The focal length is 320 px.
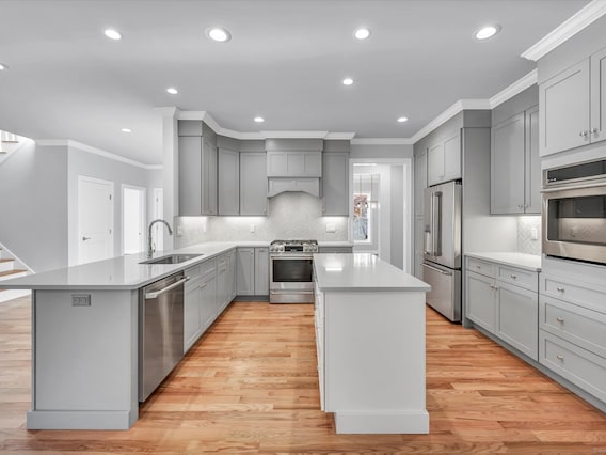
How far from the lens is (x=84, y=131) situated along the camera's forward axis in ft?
17.0

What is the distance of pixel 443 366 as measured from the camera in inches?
108

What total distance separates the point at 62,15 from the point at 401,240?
20.9 ft

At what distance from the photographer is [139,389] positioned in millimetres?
2097

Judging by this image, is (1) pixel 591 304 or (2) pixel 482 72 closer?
(1) pixel 591 304

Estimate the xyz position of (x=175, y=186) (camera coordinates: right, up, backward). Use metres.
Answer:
(-1.67, 0.54, -4.26)

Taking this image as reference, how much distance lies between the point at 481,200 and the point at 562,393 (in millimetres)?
2135

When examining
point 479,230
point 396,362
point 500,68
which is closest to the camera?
point 396,362

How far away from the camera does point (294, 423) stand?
1992mm

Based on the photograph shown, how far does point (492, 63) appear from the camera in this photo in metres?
2.86

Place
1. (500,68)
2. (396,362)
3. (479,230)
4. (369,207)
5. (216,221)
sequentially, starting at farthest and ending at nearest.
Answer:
(369,207), (216,221), (479,230), (500,68), (396,362)

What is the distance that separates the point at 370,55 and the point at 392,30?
1.22ft

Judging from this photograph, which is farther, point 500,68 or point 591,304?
point 500,68

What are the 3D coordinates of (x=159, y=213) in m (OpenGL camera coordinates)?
(-3.66, 0.37, -8.30)

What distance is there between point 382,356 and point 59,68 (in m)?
3.75

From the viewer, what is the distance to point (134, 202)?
811 cm

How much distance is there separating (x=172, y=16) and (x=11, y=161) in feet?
17.8

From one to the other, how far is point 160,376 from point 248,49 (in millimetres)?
2653

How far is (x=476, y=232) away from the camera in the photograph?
3771 millimetres

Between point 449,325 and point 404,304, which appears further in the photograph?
point 449,325

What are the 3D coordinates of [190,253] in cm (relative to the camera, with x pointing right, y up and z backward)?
(-126, -29, -364)

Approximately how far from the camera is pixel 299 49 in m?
2.67

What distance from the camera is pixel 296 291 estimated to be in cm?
484
